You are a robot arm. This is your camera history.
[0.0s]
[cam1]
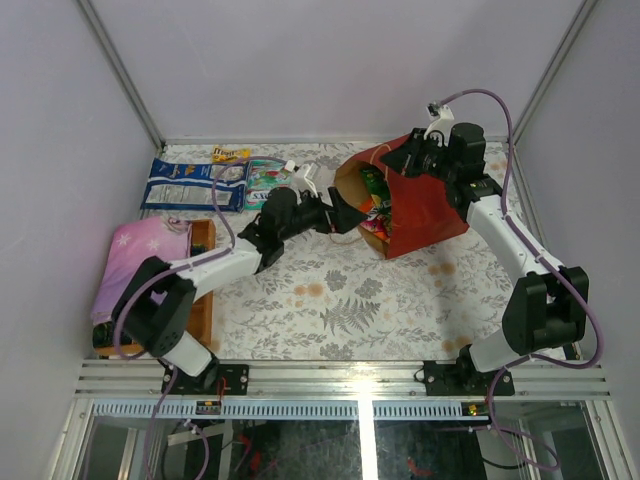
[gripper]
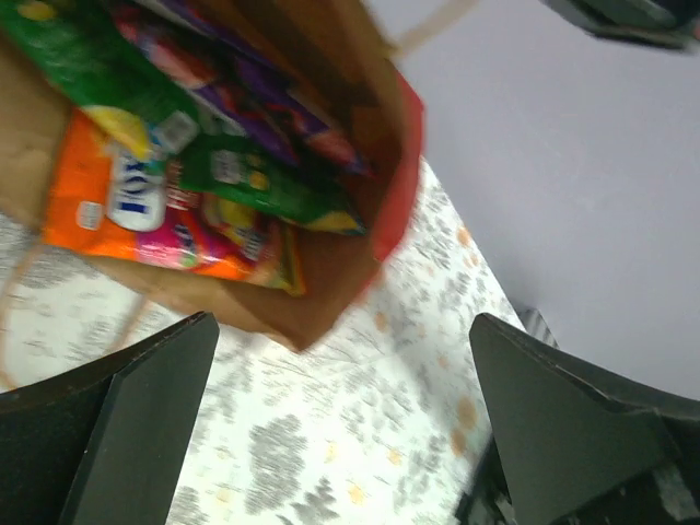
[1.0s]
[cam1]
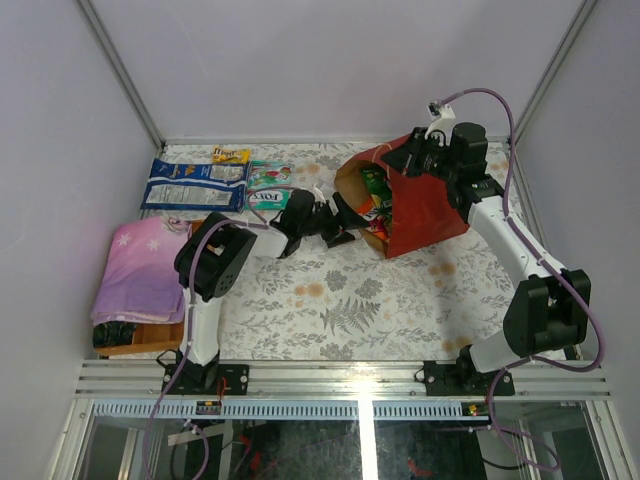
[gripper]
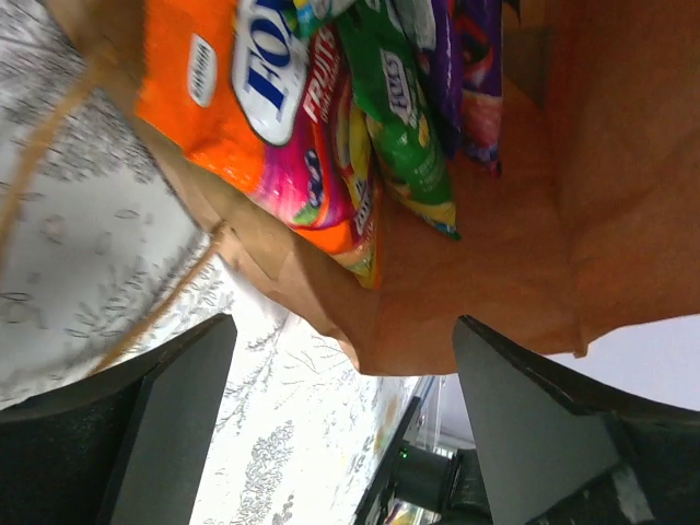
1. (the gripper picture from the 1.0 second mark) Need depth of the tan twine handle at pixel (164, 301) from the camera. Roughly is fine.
Roughly 16 centimetres.
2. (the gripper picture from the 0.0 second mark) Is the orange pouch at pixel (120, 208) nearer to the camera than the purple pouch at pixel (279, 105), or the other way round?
Looks like the orange pouch.
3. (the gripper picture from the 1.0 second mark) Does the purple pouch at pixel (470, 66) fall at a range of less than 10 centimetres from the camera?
No
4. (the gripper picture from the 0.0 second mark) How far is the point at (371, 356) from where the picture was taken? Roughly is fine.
I'd estimate 43 centimetres.
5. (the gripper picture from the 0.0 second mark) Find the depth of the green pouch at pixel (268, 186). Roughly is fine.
Depth: 32 centimetres.
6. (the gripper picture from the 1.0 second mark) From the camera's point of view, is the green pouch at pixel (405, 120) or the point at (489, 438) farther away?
I'd go with the green pouch at pixel (405, 120).
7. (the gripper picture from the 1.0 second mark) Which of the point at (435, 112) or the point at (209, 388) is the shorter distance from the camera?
The point at (209, 388), it seems.
